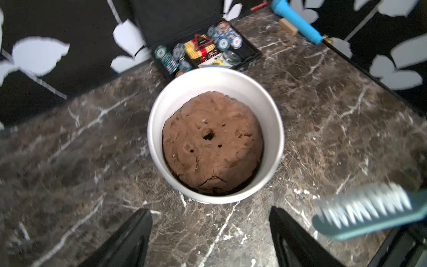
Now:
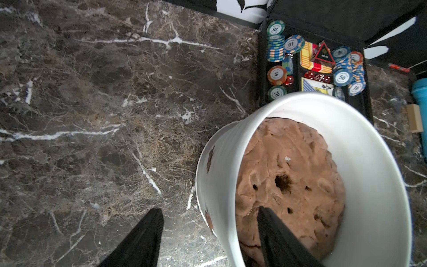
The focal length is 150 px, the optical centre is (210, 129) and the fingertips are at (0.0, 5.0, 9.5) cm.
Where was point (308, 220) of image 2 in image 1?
[233, 141]
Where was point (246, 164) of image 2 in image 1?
[177, 143]
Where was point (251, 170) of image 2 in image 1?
[182, 144]
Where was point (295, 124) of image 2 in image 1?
[196, 98]
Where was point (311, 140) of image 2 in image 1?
[210, 98]
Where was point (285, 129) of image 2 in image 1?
[193, 106]
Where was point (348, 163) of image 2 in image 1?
[237, 93]
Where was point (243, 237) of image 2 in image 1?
[199, 181]
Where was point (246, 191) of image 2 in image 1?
[186, 157]
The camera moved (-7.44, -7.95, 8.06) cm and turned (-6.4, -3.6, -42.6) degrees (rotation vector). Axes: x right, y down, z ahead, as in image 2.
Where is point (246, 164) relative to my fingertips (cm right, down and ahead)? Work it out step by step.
Same point in image 1: (177, 143)
Lens distortion: small
With the camera's turn undone = (177, 143) rotated by (6.4, 3.6, 42.6) degrees = (191, 105)
Disparity in y = 105 - 164 = -59 px
Pixels from centre = 105 - 129 = -24 px
Depth = (focal length · move down - pixels from centre · move ahead) / disparity = (150 · (-7.95) - (-24) · 8.06) / (-59) = (-1192.5 - (-193.44)) / (-59) = -999.06 / (-59) = 16.9 cm
Right of the camera ≈ 4.1 cm
Down from the camera ≈ 3.7 cm
Offset = (right, down, depth) - fingertips = (4.1, 3.7, 16.9) - (0.0, 5.0, 9.5) = (4.1, -1.3, 7.4) cm
Is that point where the fingertips would close? no
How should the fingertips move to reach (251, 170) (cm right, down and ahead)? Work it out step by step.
Same point in image 1: (182, 144)
Lens distortion: small
With the camera's turn undone = (182, 144) rotated by (6.4, 3.6, 42.6) degrees = (194, 109)
Disparity in y = 109 - 170 = -61 px
Pixels from centre = 109 - 129 = -20 px
Depth = (focal length · move down - pixels from centre · move ahead) / disparity = (150 · (-7.95) - (-20) · 8.06) / (-61) = (-1192.5 - (-161.2)) / (-61) = -1031.3 / (-61) = 16.9 cm
Right of the camera ≈ 4.7 cm
Down from the camera ≈ 4.3 cm
Offset = (right, down, depth) - fingertips = (4.7, 4.3, 16.9) - (0.0, 5.0, 9.5) = (4.7, -0.7, 7.4) cm
Is that point where the fingertips would close? no
